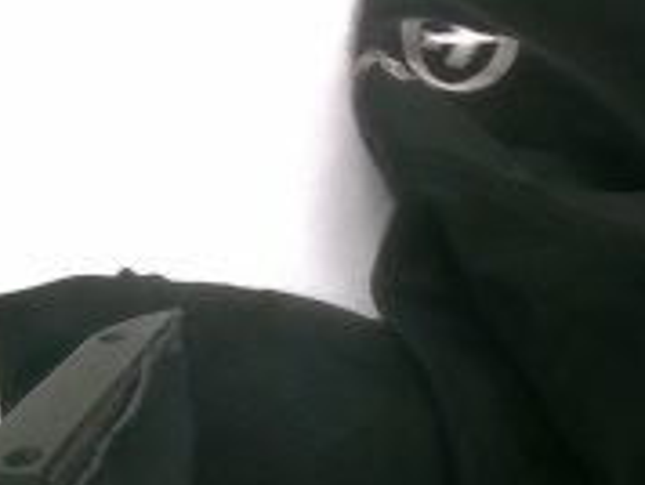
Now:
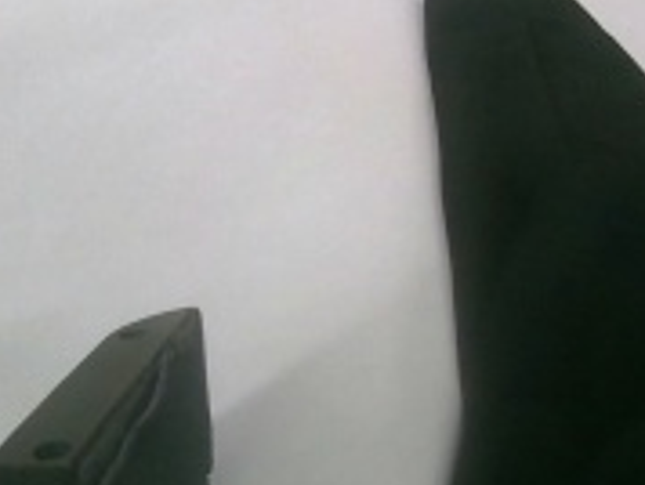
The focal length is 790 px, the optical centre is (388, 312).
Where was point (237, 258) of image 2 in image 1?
[339, 5]
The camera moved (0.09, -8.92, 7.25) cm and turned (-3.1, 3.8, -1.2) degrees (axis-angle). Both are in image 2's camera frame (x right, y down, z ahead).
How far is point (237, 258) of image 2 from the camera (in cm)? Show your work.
Same point in image 1: (339, 5)
Lens distortion: small
Without the rotation = (339, 5) rotated by (3.1, -3.8, 1.2) degrees = (291, -49)
Shift in y = -49 - 258 = -307 px
Pixels from centre = -49 - 312 = -361 px
Depth = (focal length × move down - pixels from centre × move ahead) / shift = (790 × (-8.92) - (-361) × 7.25) / (-307) = (-7046.8 - (-2617.25)) / (-307) = -4429.55 / (-307) = 14.4 cm
